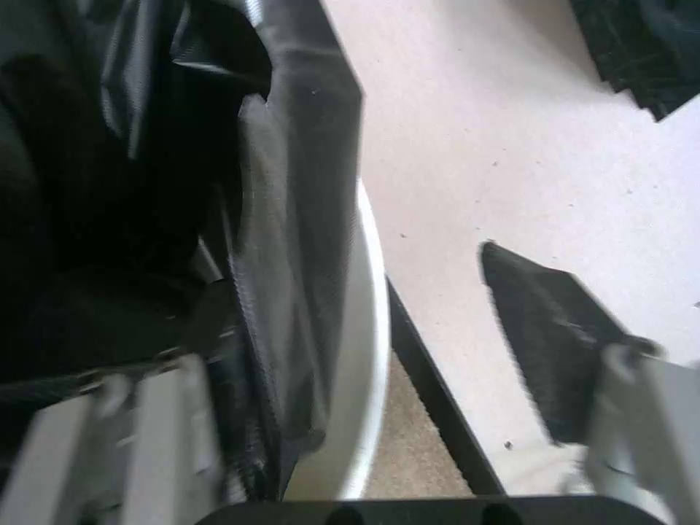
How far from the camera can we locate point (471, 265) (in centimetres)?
48.4

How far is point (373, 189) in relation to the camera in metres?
0.529
